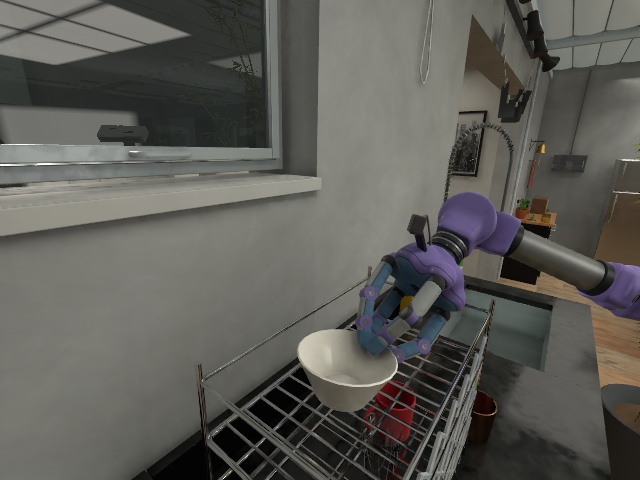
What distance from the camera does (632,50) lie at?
344.5cm

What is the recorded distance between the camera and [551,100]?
4474 mm

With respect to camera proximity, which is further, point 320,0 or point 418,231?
point 320,0

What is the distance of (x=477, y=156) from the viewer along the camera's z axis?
3482mm

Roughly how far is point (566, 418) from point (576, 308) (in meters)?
0.700

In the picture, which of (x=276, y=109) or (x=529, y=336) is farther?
(x=529, y=336)

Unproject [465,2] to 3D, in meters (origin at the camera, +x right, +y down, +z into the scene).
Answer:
(0.574, -0.937, 1.233)

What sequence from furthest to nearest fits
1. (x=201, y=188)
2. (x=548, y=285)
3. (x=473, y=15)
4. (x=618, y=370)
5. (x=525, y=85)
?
(x=548, y=285) → (x=525, y=85) → (x=618, y=370) → (x=473, y=15) → (x=201, y=188)

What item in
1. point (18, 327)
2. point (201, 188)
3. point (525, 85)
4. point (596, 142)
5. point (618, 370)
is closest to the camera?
point (18, 327)

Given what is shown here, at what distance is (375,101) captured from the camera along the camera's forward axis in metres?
0.840

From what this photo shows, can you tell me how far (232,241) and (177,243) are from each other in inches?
3.96

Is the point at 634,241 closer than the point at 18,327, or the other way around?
the point at 18,327

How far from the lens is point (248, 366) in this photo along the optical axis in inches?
25.30

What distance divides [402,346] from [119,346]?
0.396 m

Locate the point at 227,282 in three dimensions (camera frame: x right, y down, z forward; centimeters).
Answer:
(-16.5, 7.6, 55.8)

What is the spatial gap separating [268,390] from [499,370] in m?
0.730

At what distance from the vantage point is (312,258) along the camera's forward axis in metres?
0.748

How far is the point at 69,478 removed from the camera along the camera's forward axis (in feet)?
1.351

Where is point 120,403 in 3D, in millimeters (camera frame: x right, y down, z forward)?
(-285, 234, 447)

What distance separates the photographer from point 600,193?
4.365 m

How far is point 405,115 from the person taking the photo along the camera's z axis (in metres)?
1.000

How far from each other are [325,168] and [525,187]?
499.9cm

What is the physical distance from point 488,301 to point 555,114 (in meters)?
4.527
